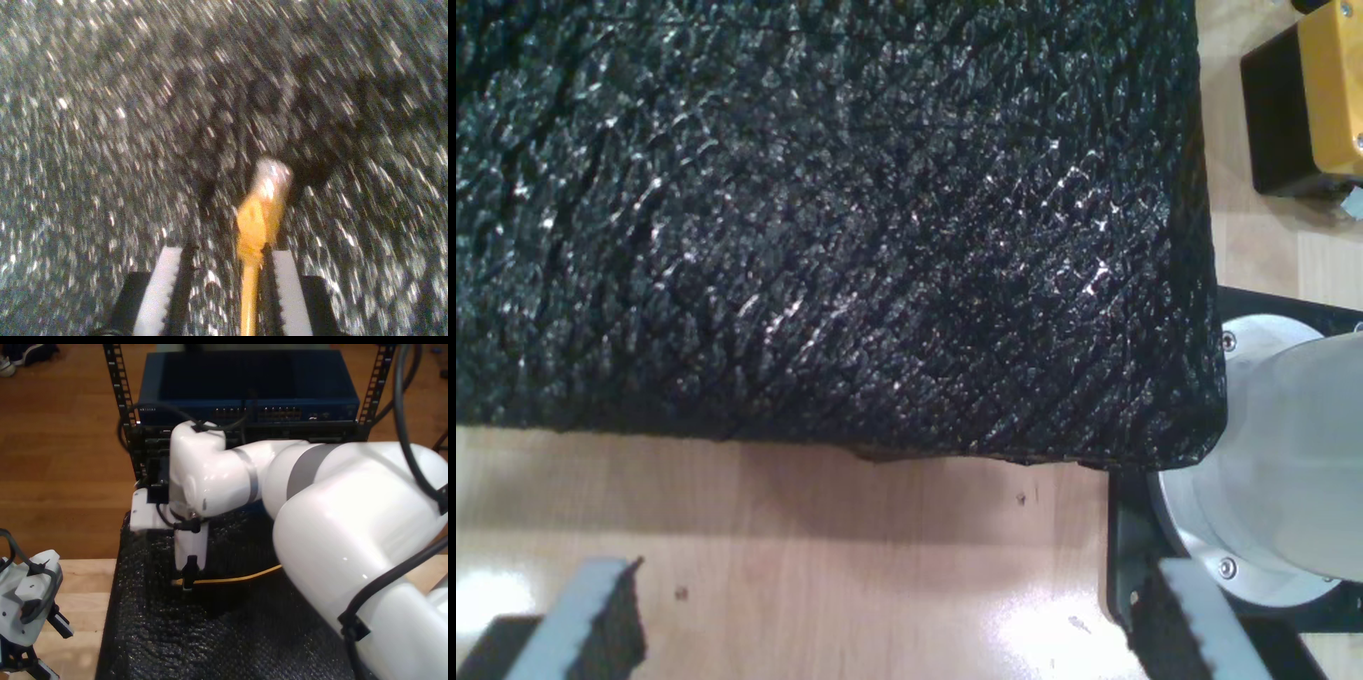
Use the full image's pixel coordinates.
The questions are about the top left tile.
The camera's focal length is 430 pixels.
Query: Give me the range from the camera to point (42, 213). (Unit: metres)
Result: 0.189 metres.
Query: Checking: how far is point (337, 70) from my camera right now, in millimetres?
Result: 157 millimetres.
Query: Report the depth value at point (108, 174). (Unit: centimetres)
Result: 18.1 centimetres.
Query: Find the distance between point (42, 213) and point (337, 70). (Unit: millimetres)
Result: 138 millimetres.
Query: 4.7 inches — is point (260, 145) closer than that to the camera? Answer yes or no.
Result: No.
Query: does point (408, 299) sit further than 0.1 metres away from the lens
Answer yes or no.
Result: Yes.
